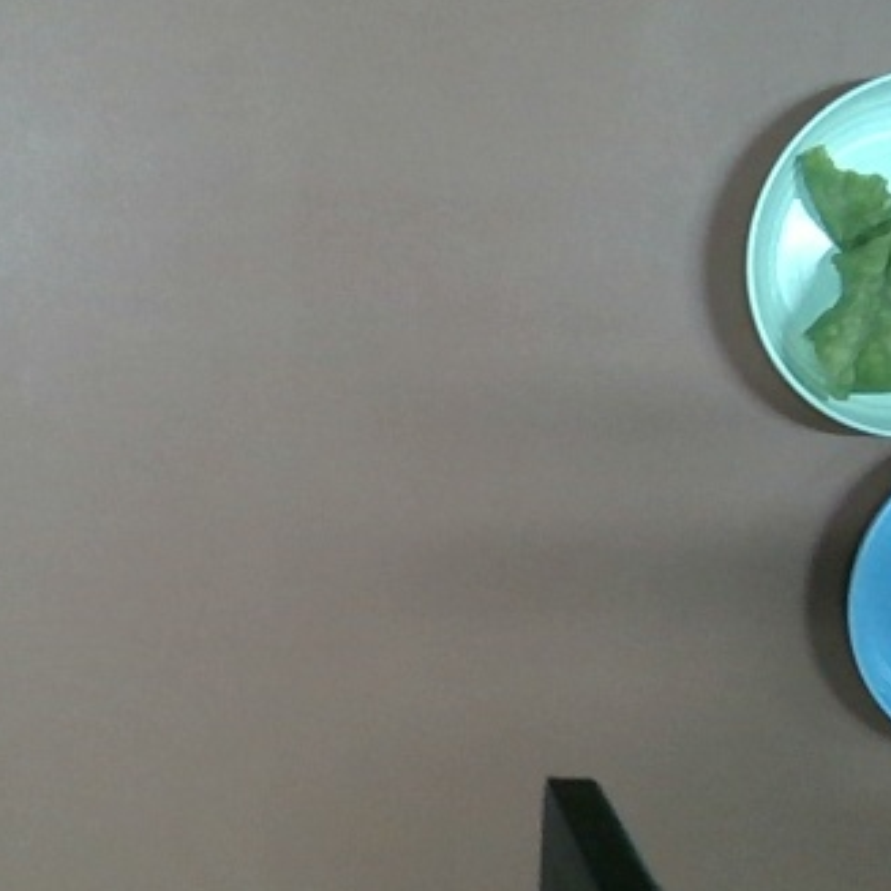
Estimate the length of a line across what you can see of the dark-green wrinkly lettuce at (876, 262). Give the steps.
Real span ≈ 11.7 cm
Edges: (874, 176), (881, 391)
Span in the image = √((881 − 874)² + (391 − 176)²) = 215 px
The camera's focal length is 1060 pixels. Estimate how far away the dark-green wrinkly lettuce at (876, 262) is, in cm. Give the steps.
Depth = focal length × real span ÷ span in the image = 1060 × 11.7 ÷ 215 = 57.7 cm
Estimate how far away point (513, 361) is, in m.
0.59
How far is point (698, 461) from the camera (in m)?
0.60
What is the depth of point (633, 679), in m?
0.62
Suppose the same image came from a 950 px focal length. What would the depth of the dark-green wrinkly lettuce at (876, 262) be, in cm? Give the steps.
Depth = focal length × real span ÷ span in the image = 950 × 11.7 ÷ 215 = 51.7 cm
